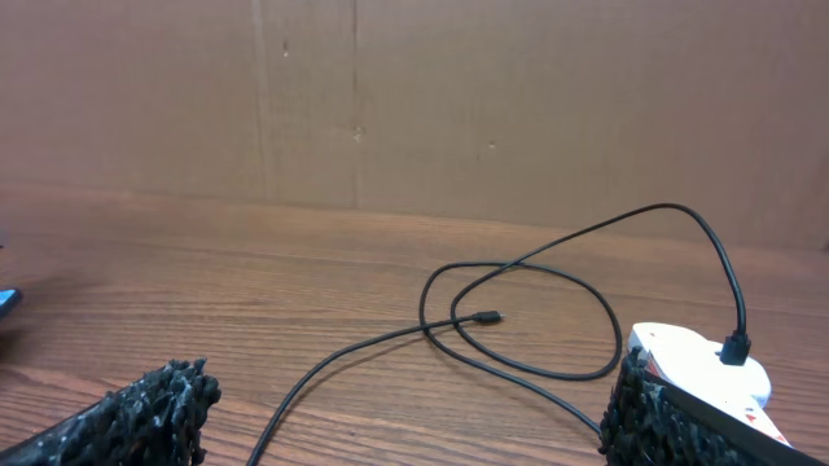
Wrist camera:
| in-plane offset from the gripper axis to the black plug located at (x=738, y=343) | 215 millimeters right and 110 millimeters down. |
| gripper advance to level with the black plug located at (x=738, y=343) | 148 millimeters. |
